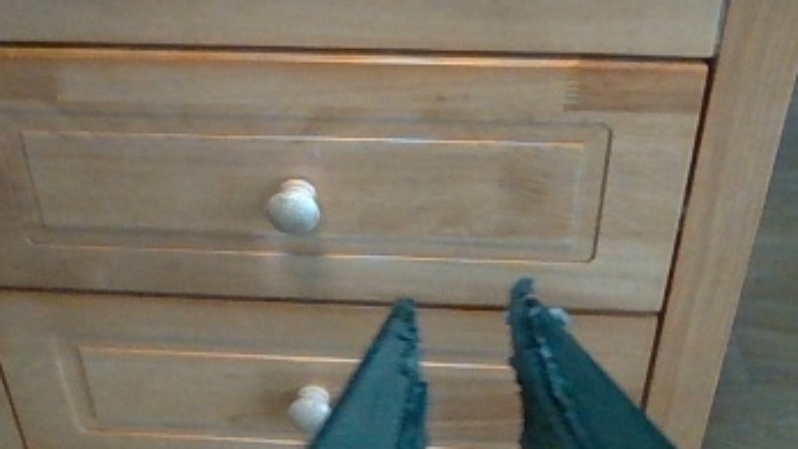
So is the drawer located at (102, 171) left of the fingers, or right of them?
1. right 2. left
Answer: 2
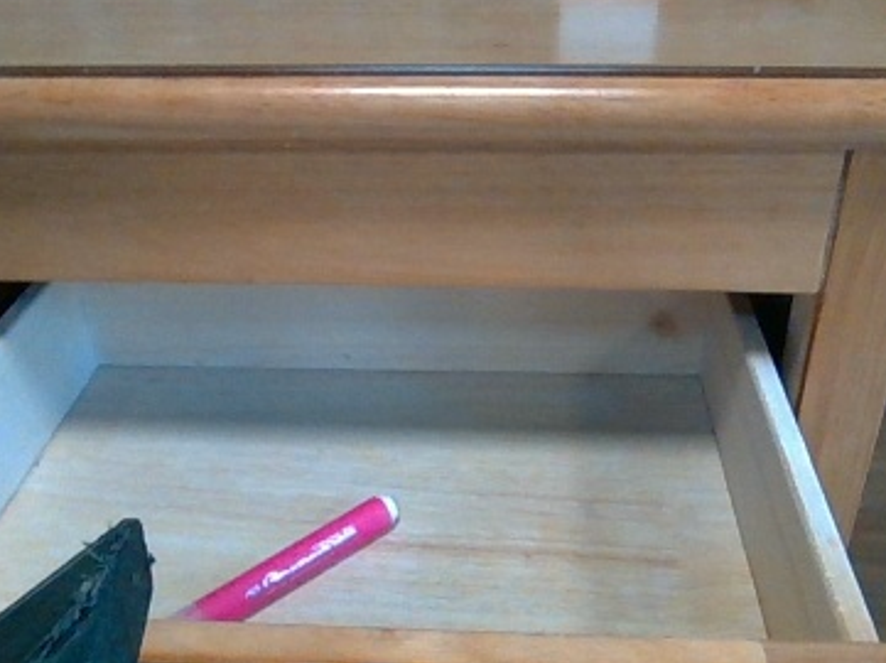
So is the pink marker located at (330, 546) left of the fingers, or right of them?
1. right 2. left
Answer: 2
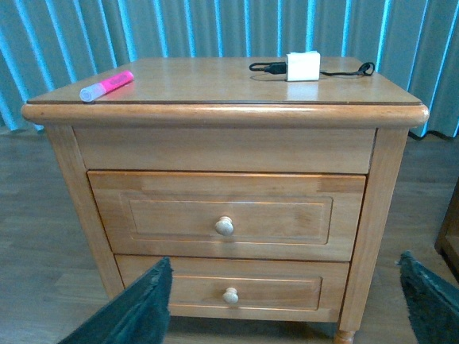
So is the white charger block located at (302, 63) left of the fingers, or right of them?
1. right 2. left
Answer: 1
